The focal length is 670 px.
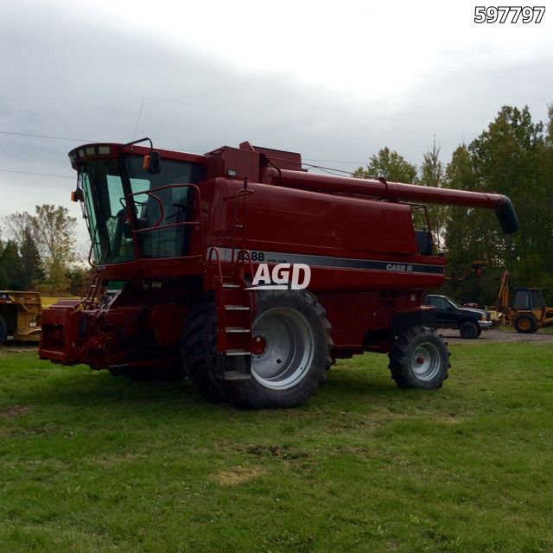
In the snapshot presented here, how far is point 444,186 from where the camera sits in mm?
46031

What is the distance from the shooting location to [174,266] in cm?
815

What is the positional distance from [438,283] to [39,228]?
169 ft

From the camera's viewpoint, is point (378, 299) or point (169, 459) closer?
point (169, 459)

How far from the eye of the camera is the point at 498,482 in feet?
17.2

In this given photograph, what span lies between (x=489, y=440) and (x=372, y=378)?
15.7 ft

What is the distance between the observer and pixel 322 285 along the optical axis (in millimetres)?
8898

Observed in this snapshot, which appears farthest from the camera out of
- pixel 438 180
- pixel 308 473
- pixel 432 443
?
pixel 438 180

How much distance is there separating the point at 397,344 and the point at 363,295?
0.91 metres

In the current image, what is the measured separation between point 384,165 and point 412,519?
4262 cm

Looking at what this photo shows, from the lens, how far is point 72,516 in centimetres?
438

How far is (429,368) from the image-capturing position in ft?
34.2

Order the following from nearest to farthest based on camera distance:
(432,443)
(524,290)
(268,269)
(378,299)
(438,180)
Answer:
(432,443) < (268,269) < (378,299) < (524,290) < (438,180)

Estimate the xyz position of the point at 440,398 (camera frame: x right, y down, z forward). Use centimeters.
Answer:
(226, 169, 928)

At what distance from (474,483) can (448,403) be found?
3.79m

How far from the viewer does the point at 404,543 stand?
402 centimetres

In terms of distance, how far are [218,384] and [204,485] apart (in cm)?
274

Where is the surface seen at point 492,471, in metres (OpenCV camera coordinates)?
(1.78, 1.61, 5.54)

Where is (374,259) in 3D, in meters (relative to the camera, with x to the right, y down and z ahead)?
(1.39, -0.24, 9.52)

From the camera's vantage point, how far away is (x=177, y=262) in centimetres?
813

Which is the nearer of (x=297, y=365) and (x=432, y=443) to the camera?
(x=432, y=443)

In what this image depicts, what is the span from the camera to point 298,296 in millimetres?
8258
